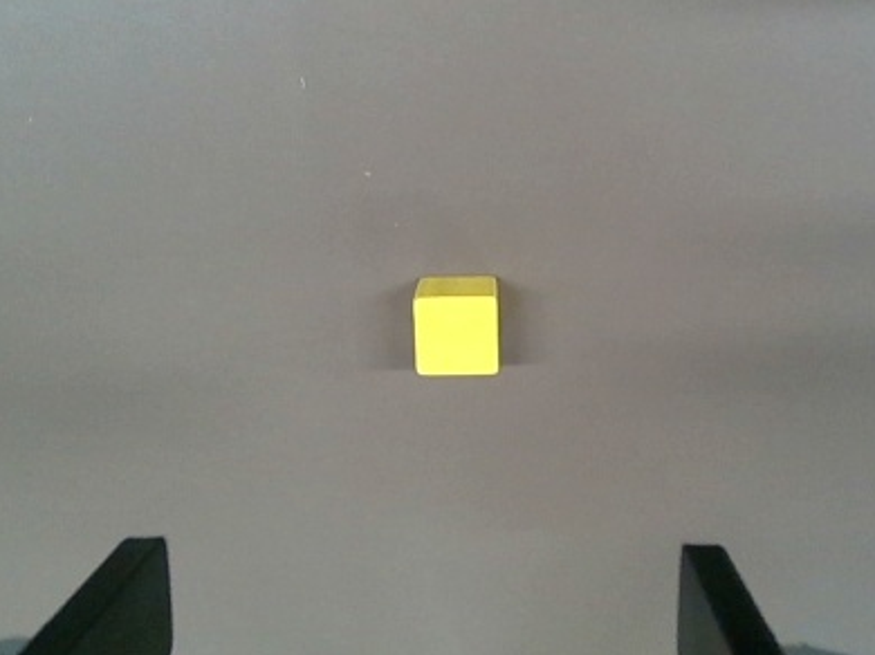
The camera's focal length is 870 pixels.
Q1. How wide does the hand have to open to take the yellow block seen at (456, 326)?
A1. 2.0 inches

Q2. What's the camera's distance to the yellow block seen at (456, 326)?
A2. Estimated at 20.3 inches.

